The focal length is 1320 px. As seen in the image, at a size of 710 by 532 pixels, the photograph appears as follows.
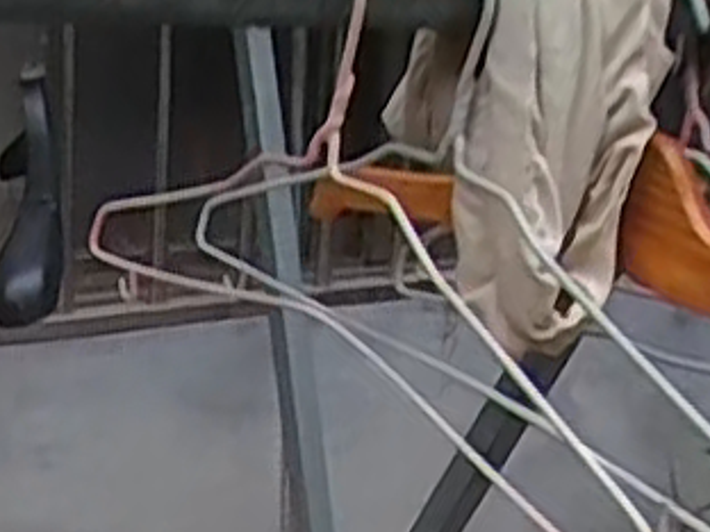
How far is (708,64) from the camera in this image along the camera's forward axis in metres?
0.77

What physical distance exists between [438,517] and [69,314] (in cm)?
65.8

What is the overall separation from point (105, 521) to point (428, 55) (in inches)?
37.36

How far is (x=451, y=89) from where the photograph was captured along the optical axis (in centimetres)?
67.7

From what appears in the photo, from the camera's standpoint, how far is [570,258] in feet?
2.30

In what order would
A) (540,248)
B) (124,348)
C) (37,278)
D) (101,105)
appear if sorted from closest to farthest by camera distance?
1. (540,248)
2. (37,278)
3. (101,105)
4. (124,348)

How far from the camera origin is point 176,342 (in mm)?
1521

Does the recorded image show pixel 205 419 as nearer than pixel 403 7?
No

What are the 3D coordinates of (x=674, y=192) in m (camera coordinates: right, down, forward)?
(0.161, -0.037, 0.694)

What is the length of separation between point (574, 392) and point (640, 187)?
0.61m

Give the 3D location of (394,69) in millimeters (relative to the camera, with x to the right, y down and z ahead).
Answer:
(20, -103, 704)

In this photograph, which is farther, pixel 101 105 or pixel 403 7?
pixel 101 105

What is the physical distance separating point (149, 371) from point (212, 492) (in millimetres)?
169

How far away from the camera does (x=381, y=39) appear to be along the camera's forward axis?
70.6cm

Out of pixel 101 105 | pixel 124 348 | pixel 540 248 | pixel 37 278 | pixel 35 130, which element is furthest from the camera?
pixel 124 348

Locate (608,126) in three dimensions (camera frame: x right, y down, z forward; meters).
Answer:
(0.126, -0.070, 0.684)

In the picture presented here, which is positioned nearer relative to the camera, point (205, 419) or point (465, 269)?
point (465, 269)

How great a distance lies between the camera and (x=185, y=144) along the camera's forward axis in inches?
58.51

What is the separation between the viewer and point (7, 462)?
1.35m

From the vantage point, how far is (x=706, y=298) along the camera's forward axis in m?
0.70

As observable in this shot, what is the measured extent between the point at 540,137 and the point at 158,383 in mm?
940

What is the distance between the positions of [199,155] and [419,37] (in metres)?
0.85

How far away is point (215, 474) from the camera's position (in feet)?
5.13
